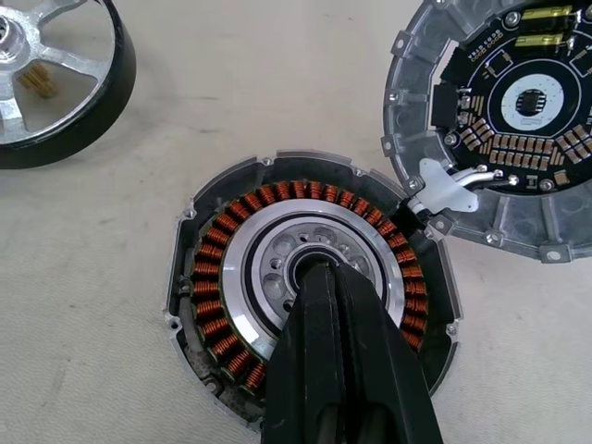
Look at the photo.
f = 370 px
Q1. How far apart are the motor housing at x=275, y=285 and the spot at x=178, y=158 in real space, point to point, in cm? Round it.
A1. Best guess: 7 cm.

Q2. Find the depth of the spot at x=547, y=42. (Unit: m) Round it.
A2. About 0.10 m from the camera.

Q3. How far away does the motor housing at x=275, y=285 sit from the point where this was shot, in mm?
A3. That's 110 mm.

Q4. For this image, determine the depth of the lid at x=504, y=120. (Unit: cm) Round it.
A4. It's 11 cm away.

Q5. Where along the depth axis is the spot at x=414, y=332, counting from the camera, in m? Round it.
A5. About 0.11 m from the camera.

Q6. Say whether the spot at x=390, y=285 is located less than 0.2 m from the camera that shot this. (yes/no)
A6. Yes.

